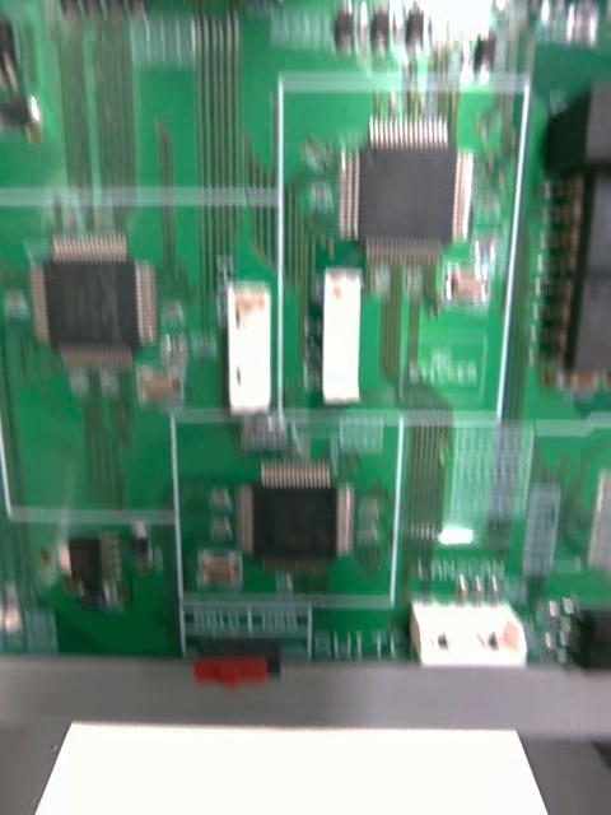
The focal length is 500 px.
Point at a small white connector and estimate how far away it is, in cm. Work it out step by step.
Pixel: (455, 634)
Opposite edges: (411, 634), (524, 635)
Size in the image = √((524 - 411)² + (635 - 634)²) = 113 px
Real size ≈ 1.3 cm
Depth = focal length × real size / size in the image = 500 × 1.3 / 113 = 5.8 cm
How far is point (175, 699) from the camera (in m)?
0.065
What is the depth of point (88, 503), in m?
0.059
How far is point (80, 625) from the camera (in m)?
0.063
